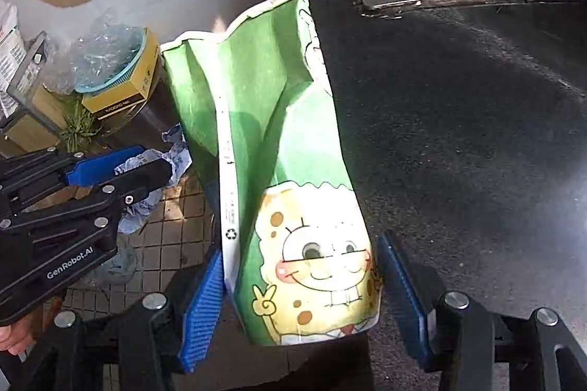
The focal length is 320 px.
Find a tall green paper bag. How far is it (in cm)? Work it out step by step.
Location: (251, 88)
Endpoints: (220, 190), (341, 157)
Span in pixels = √((341 - 220)² + (190 - 157)²) = 125 px
Actual span ≈ 4.6 cm
Distance = focal length · actual span / span in pixels = 320 · 4.6 / 125 = 11.8 cm
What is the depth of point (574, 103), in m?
0.243
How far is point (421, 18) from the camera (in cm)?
34.2
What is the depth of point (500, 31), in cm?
30.8
